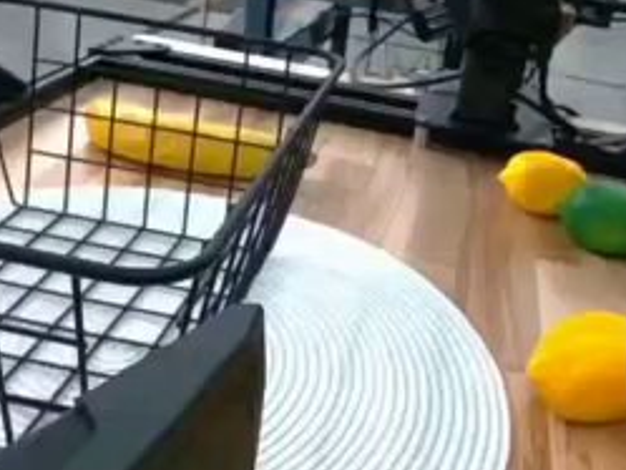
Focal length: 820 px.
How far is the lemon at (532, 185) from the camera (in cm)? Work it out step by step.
Physical span ≈ 4.9 cm
Edge pixels: (516, 204), (560, 156)
Apparent span = √((560 − 516)² + (204 − 156)²) = 65 px
Depth = focal length × physical span ÷ apparent span = 820 × 4.9 ÷ 65 = 61.8 cm
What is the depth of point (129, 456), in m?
0.065
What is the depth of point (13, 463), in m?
0.064
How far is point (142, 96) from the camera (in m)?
0.729
